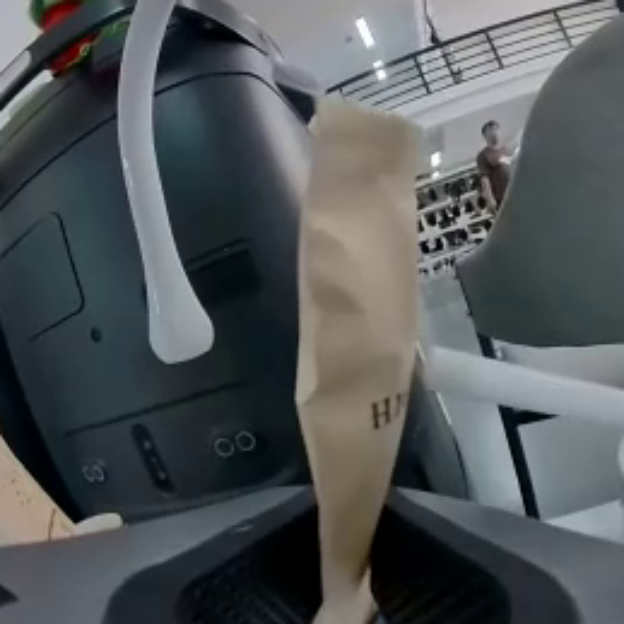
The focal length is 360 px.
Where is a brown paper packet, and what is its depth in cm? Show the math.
Pixel: (362, 213)
Edge pixels: (296, 385), (407, 387)
Apparent size = sqrt((407 - 296)^2 + (387 - 385)^2) = 111 px
Real size: about 2.5 cm
Depth = focal length * real size / apparent size = 360 * 2.5 / 111 = 8.1 cm
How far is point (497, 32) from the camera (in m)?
4.477
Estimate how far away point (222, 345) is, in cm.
33.7
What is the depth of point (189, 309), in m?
0.152
